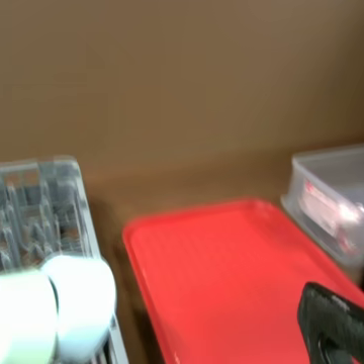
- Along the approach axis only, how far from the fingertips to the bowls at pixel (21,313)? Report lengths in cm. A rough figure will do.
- That'd be 14 centimetres.
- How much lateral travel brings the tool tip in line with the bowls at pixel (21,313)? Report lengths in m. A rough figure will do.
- Roughly 0.11 metres left.
